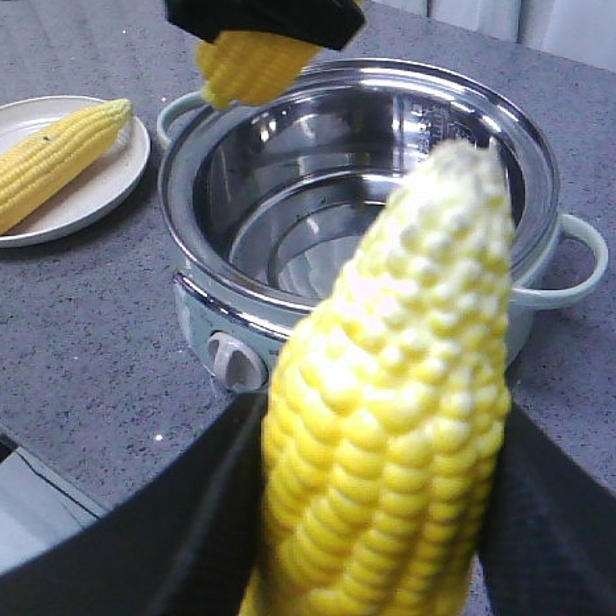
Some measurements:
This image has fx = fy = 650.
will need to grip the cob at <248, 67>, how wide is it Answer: 4.8 centimeters
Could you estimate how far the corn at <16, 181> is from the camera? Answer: 52.7 centimeters
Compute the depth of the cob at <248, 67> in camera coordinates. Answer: 31.1 centimeters
